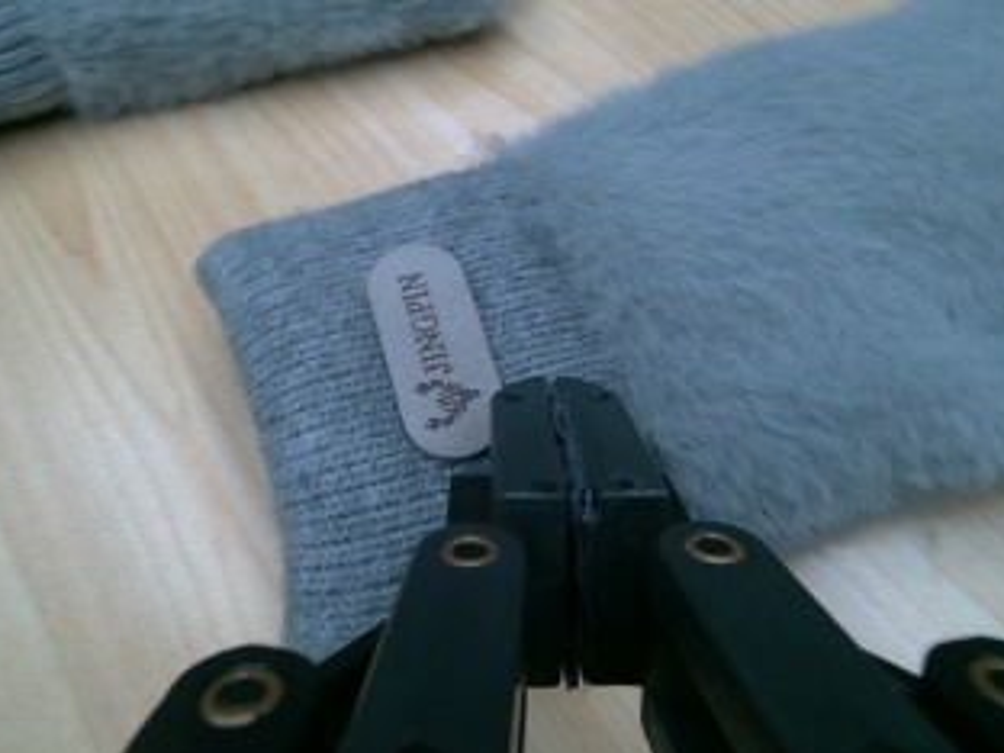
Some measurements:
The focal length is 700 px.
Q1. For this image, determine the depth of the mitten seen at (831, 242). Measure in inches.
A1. 5.2 inches

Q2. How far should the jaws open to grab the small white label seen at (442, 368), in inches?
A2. 0.7 inches

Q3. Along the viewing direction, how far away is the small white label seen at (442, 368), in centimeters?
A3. 11.5 centimeters

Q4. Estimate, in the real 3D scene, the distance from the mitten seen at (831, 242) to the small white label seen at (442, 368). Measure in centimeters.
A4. 7.9 centimeters

